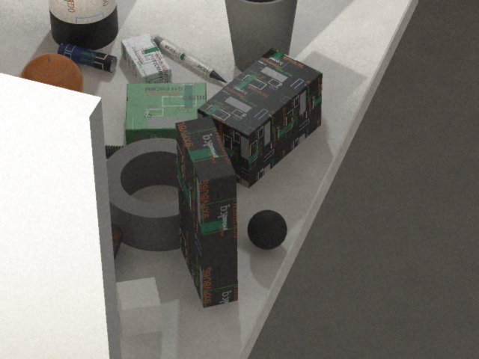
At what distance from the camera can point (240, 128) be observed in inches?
75.73

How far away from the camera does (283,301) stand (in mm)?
2986

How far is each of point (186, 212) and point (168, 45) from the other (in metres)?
0.344

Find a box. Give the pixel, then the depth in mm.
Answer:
(207,211), 1757 mm

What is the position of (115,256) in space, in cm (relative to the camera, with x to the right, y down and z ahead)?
(-12.2, 7.6, 187.7)

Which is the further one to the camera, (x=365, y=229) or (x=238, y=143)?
(x=365, y=229)

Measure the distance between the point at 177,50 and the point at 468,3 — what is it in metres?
1.501

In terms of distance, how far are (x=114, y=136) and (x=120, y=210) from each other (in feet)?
0.544

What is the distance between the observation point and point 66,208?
128.7 centimetres

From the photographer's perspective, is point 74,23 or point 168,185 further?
point 74,23

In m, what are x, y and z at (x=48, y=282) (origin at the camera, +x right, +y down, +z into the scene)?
(-0.136, 0.073, 1.348)

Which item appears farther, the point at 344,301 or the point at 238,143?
the point at 344,301

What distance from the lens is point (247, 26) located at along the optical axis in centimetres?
203.7

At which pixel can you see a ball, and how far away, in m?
(267, 229), 1.876 m

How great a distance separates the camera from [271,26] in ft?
6.676

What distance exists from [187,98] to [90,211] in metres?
0.752

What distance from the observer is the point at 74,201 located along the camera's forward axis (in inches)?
50.36

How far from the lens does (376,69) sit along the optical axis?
210.2cm

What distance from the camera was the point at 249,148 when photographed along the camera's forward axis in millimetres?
1929
